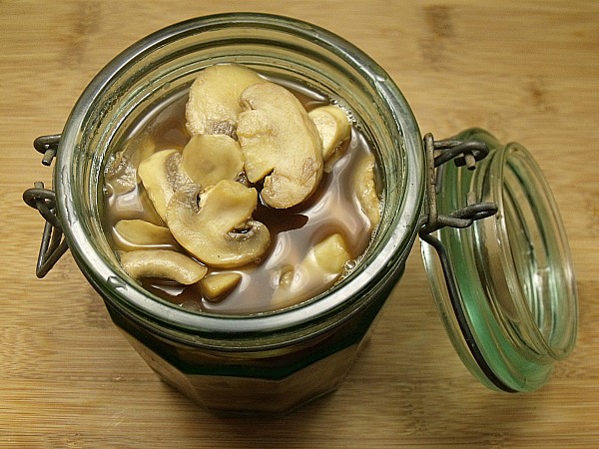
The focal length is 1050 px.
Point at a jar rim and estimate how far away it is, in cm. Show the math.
Position in the image: (249, 321)
Endpoints: (60, 205), (422, 160)
Size in pixels = √((422 − 60)² + (205 − 160)²) = 365 px
True size ≈ 10.1 cm
Depth = focal length × true size / size in pixels = 1050 × 10.1 / 365 = 29.1 cm
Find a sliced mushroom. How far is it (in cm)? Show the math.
Position in the image: (279, 145)
Endpoints: (261, 84), (298, 204)
Size in pixels = √((298 − 261)² + (204 − 84)²) = 126 px
True size ≈ 3.6 cm
Depth = focal length × true size / size in pixels = 1050 × 3.6 / 126 = 30.0 cm
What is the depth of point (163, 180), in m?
0.303
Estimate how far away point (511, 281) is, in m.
0.333
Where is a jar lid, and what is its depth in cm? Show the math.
Position in the image: (503, 268)
Endpoints: (485, 131), (519, 390)
Size in pixels = √((519 − 485)² + (390 − 131)²) = 261 px
True size ≈ 8.6 cm
Depth = focal length × true size / size in pixels = 1050 × 8.6 / 261 = 34.6 cm
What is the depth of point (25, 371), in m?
0.363
